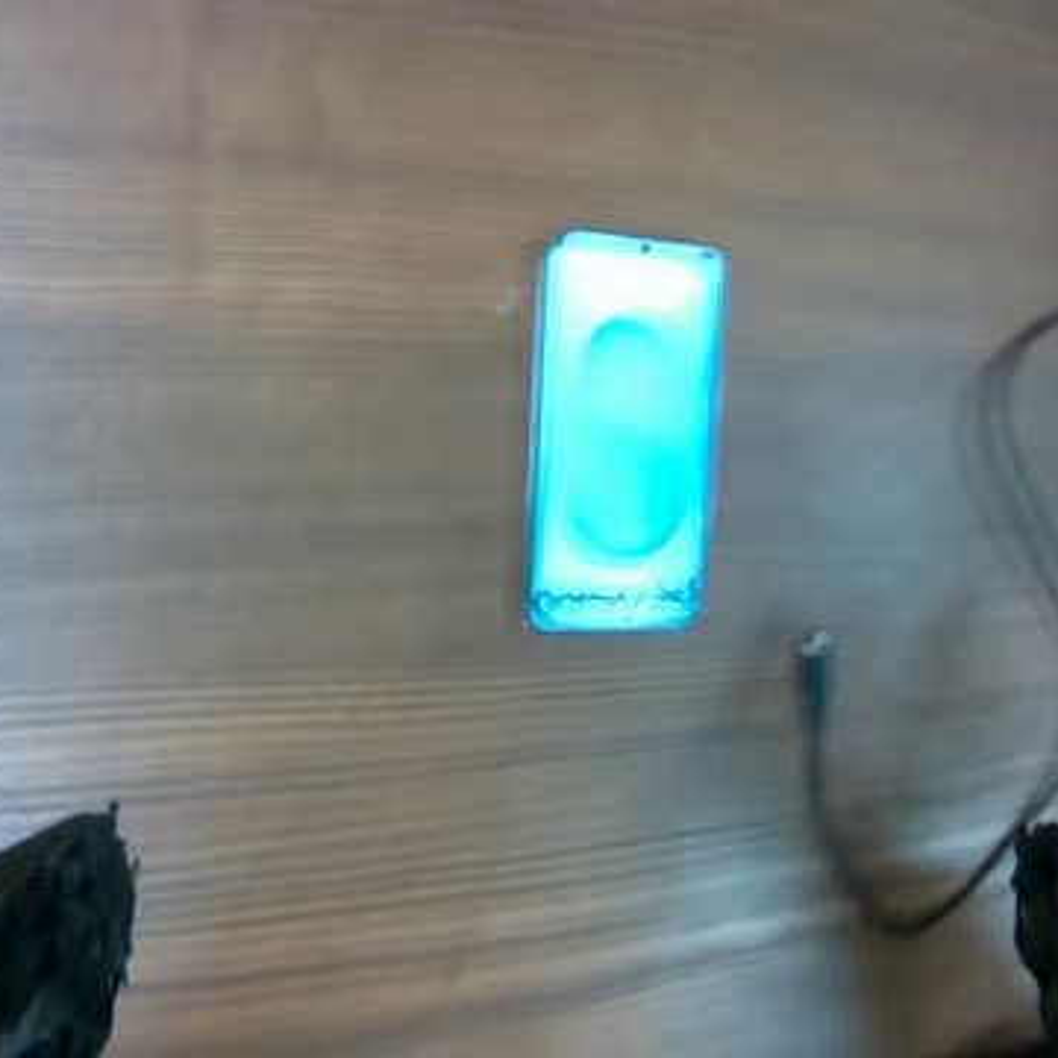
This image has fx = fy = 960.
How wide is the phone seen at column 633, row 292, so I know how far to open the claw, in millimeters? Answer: 74 mm
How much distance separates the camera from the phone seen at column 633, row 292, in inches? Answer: 14.1 in
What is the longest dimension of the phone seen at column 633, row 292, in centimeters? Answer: 15.1 cm
